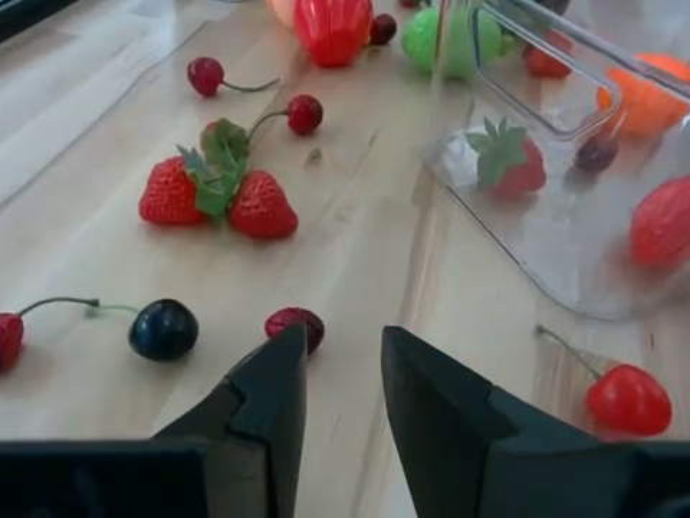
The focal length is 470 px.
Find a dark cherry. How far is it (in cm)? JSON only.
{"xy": [166, 328], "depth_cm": 17.4}
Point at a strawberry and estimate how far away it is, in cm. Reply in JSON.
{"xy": [262, 216], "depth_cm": 21.2}
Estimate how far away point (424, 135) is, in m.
0.278
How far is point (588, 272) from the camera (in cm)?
21.2
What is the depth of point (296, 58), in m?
0.336
